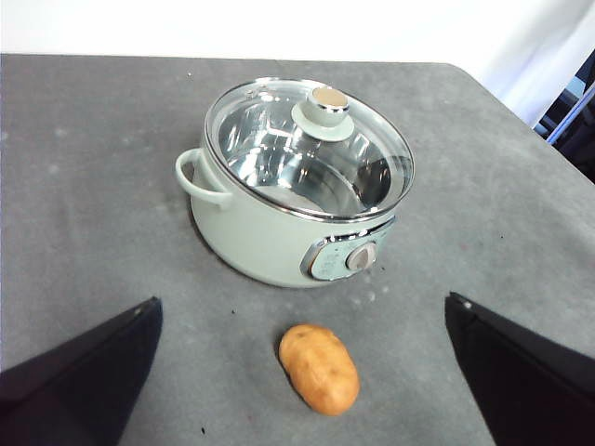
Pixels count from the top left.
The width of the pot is 9 inches.
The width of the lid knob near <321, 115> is 2 inches.
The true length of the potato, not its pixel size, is 4 inches.
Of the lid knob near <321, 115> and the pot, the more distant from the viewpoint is the pot.
